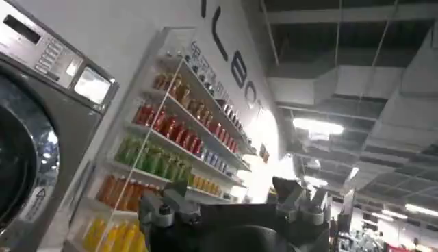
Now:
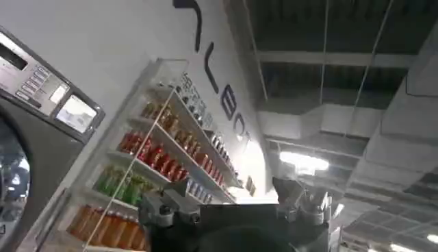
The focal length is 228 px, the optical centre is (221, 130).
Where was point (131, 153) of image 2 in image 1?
[147, 124]
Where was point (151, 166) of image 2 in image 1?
[166, 136]
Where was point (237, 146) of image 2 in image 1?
[249, 114]
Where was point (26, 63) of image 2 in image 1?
[39, 36]
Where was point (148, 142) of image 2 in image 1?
[162, 113]
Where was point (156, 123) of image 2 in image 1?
[168, 94]
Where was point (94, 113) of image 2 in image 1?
[109, 85]
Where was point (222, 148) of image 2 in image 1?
[235, 117]
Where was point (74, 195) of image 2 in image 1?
[98, 166]
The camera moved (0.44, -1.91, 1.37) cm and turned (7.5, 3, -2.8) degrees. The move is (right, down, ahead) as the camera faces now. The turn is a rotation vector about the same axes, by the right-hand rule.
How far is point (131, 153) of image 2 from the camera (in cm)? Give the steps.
Same point in image 1: (147, 124)
Lens distortion: small
Without the rotation = (147, 124) rotated by (-7.5, -3, 2.8) degrees = (133, 150)
Parallax in y = 150 - 153 = -3 px, too small to triangulate
Depth by eye ≈ 184.2 cm
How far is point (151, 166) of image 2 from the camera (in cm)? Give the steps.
Same point in image 1: (166, 136)
Lens distortion: small
Without the rotation = (166, 136) rotated by (-7.5, -3, 2.8) degrees = (151, 163)
Parallax in y = 163 - 166 = -3 px, too small to triangulate
Depth by eye ≈ 201.9 cm
